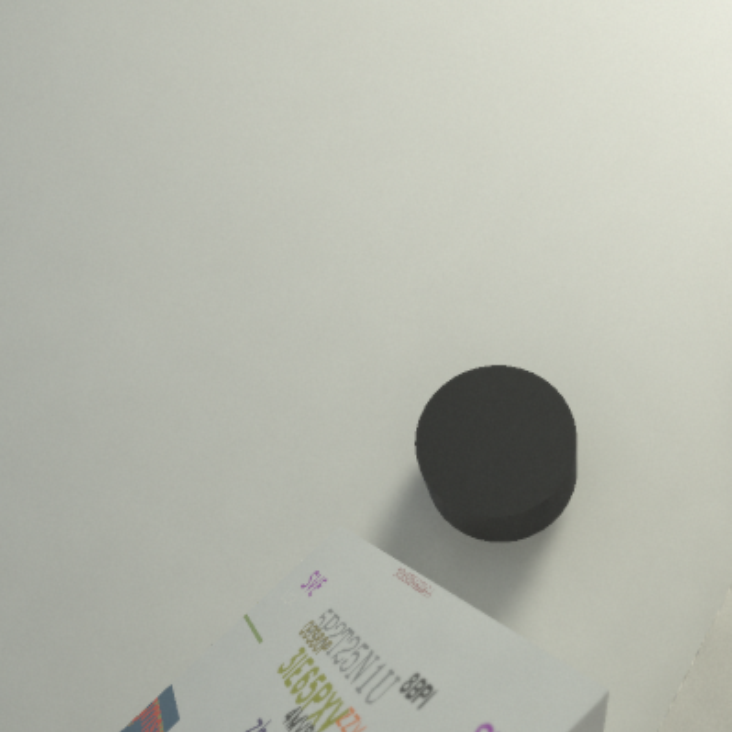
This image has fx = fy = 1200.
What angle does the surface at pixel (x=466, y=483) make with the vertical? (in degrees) 90°
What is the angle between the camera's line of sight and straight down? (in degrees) 26°
